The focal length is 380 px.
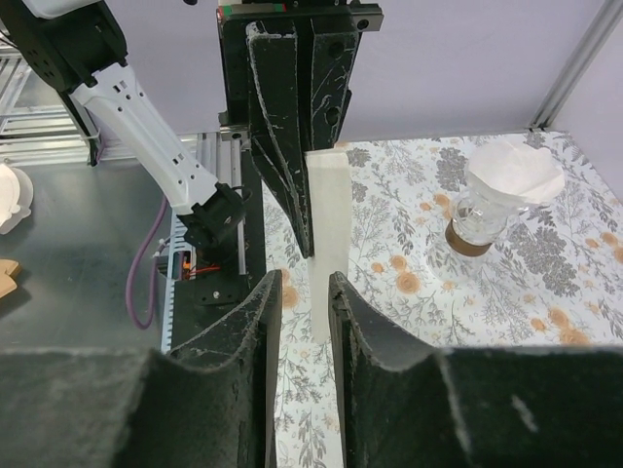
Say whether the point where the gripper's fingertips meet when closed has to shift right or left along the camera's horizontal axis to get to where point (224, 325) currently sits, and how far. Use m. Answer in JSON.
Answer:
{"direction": "left", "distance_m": 0.019}

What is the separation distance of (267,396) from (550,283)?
2.232ft

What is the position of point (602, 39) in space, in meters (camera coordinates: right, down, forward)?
(0.575, -0.385, 0.745)

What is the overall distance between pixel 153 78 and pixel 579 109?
89.2 centimetres

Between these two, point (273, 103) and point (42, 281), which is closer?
point (273, 103)

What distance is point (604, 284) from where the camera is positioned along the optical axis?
2.102 feet

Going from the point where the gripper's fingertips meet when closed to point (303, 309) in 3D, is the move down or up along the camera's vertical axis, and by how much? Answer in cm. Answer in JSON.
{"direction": "down", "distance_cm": 9.9}

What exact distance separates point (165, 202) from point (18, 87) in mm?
562

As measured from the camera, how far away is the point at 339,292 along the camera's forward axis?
121 mm

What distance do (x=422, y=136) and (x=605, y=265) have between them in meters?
0.46

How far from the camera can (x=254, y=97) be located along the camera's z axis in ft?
0.66

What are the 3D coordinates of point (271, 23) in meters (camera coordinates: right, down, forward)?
(-0.017, -0.093, 0.167)

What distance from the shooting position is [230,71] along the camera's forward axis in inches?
7.47

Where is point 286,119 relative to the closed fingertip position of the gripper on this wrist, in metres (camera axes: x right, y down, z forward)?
(-0.010, -0.076, 0.042)

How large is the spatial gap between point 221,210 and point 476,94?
644 mm

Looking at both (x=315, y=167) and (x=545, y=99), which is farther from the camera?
(x=545, y=99)

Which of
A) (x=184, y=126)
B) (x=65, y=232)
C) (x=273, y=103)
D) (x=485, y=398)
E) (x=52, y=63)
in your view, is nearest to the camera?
(x=485, y=398)

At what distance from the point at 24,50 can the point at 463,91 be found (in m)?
0.78

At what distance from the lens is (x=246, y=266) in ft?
2.12

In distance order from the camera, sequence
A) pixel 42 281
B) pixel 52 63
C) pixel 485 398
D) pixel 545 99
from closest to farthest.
pixel 485 398 → pixel 52 63 → pixel 42 281 → pixel 545 99

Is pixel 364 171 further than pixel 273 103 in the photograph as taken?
Yes

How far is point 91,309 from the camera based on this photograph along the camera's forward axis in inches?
23.14

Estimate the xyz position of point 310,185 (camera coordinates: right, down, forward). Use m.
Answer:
(0.000, -0.027, 0.206)

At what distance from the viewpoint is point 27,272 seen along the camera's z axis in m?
0.62

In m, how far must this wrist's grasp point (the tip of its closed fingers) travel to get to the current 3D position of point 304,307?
0.47

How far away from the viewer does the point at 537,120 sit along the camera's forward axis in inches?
36.08

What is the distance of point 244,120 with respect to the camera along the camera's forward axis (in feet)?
0.77
